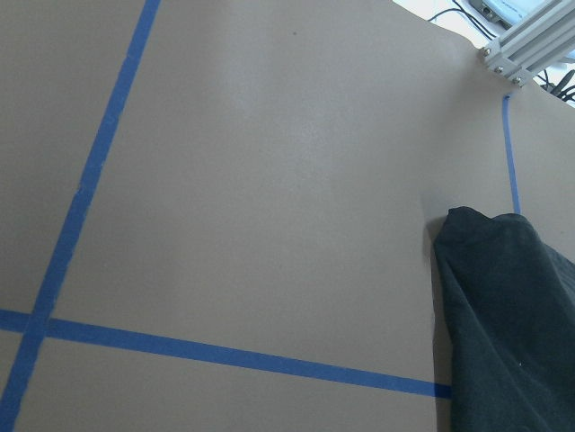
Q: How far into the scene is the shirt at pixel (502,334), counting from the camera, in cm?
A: I'd estimate 35cm.
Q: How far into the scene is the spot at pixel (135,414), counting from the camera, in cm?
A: I'd estimate 23cm.
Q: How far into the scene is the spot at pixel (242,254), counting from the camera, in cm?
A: I'd estimate 29cm.
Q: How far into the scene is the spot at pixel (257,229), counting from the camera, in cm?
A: I'd estimate 30cm.
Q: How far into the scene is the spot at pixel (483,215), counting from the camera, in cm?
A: I'd estimate 38cm.
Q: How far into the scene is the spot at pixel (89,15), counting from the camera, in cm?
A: I'd estimate 29cm.
